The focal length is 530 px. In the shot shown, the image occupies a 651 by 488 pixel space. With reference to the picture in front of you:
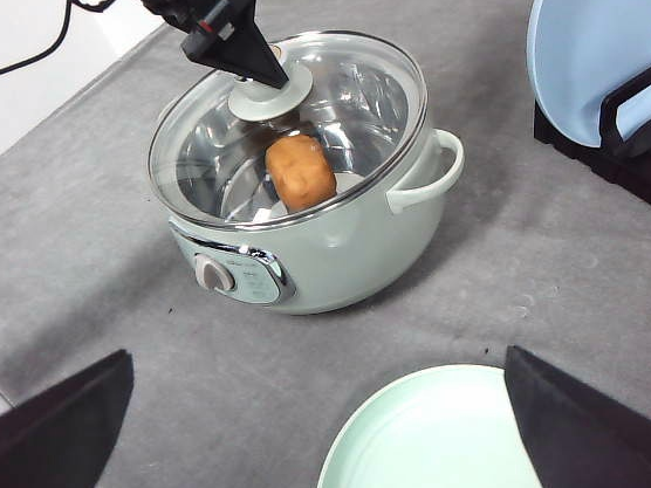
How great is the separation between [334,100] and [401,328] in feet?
0.752

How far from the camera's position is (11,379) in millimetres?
522

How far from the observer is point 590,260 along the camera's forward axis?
43.7cm

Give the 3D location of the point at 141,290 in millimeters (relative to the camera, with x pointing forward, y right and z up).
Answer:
(549, -191, -49)

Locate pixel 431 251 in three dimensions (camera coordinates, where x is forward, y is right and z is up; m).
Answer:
(0.484, 0.097, -0.006)

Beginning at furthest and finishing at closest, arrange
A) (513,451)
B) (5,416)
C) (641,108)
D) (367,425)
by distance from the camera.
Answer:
(641,108) → (367,425) → (513,451) → (5,416)

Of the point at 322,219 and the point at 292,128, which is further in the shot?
the point at 292,128

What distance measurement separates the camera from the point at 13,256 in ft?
2.102

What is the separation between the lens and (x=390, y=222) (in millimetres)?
397

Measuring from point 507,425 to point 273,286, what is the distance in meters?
0.193

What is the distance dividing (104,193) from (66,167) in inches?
4.26

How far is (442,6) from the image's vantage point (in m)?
0.734

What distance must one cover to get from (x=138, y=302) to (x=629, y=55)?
521mm

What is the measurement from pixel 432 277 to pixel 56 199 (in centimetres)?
50.6

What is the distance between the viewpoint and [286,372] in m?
0.446

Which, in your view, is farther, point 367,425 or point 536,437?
point 367,425

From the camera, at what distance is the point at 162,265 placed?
56.5 cm

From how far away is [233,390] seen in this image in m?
0.450

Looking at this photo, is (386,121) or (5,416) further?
(386,121)

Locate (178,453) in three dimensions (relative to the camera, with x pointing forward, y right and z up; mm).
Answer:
(427, -118, -168)

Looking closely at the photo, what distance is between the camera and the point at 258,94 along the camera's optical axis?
40.2 cm

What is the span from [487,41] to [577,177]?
252mm

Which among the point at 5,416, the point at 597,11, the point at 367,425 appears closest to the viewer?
the point at 5,416
